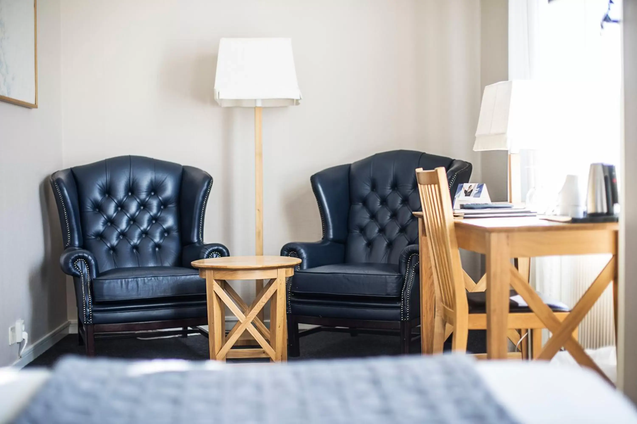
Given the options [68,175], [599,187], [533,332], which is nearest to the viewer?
[599,187]

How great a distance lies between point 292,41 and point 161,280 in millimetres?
1929

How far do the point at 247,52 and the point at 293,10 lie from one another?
77cm

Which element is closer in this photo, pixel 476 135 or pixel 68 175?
pixel 476 135

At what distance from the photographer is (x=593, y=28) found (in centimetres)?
270

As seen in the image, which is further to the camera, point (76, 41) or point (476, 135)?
point (76, 41)

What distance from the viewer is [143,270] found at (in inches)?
131

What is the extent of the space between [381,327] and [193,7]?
2.53 metres

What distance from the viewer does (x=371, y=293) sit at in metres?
3.06

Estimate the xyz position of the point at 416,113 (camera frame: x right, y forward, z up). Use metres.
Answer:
(0.68, 4.12, 0.68)

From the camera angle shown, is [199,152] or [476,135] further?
[199,152]

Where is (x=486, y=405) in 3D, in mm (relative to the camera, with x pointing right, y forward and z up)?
(211, 749, -244)

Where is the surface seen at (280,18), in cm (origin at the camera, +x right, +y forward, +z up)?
(-26, 410, 134)

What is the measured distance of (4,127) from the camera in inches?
124

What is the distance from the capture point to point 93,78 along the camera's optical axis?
4.07 m

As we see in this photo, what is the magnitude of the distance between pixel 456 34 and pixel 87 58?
2536mm

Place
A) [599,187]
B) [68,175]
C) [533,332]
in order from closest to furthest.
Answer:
[599,187], [533,332], [68,175]

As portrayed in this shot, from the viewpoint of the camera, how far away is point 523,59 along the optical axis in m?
3.29

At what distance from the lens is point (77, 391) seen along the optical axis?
0.77m

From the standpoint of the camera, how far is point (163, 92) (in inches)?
161

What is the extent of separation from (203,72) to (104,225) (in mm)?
1241

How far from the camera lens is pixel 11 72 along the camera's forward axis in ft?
10.5

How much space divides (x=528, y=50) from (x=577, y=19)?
41cm
